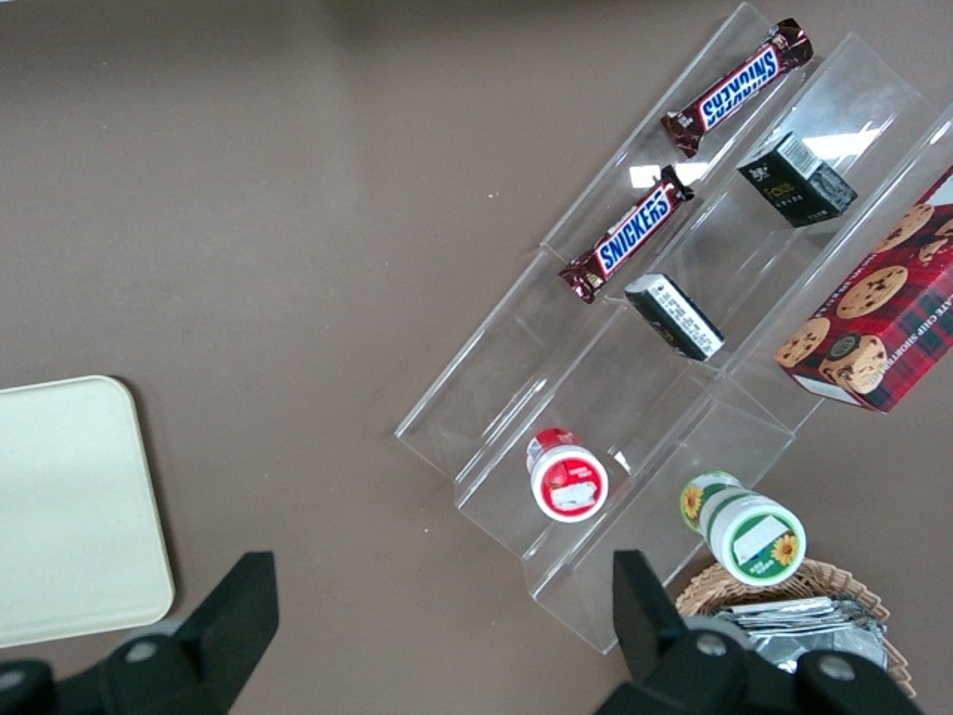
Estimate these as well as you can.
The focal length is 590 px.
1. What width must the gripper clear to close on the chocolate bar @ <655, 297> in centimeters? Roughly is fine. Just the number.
3
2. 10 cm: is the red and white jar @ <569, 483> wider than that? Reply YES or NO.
NO.
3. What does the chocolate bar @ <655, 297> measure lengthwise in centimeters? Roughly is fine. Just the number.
8
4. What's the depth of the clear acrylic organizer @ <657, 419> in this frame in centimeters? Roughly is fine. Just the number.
59
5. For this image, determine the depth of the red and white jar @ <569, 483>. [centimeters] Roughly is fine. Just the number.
40
